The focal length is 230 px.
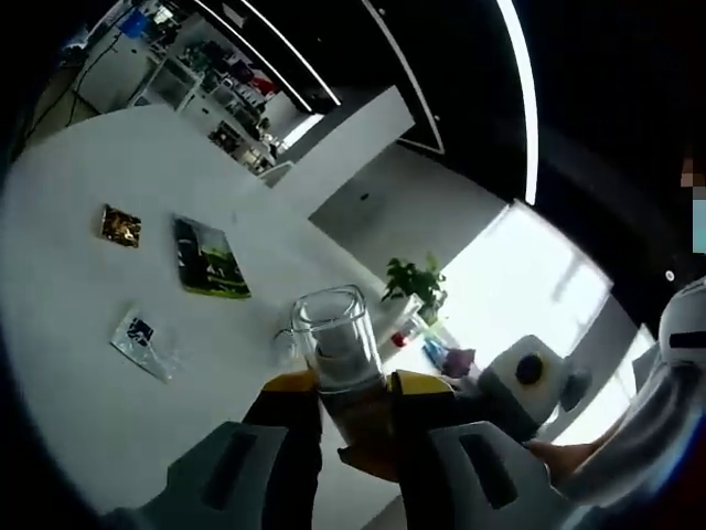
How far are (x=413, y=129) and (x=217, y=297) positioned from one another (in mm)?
4022

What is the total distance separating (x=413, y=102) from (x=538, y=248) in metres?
2.508

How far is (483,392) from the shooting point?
0.499 feet

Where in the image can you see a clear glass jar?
(331, 338)

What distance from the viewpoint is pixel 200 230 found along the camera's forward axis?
0.318 meters

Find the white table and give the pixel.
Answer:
[77,298]

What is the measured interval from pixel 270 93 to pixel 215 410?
5971 mm

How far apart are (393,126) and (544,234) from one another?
243.0 centimetres

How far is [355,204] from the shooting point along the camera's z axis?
140.92 inches

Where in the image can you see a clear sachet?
(143, 342)

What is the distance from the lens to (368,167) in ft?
12.502

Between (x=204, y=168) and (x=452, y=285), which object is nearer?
(x=204, y=168)

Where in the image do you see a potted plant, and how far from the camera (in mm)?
(416, 282), 1108 mm

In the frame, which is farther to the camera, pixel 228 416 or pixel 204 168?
pixel 204 168

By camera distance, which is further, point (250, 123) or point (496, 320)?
point (250, 123)

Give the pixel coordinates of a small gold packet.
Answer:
(119, 225)

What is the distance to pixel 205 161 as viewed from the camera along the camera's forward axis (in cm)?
55.1

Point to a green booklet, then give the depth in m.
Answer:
(207, 257), 0.296 m

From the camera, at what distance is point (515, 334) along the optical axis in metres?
1.993

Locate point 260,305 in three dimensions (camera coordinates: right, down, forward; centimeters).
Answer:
(-15.2, 6.3, 34.1)

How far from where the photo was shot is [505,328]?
2071 mm

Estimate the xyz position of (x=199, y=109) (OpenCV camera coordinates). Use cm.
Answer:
(-140.9, -137.5, 136.4)

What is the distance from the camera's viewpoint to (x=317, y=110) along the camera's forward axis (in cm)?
485.0
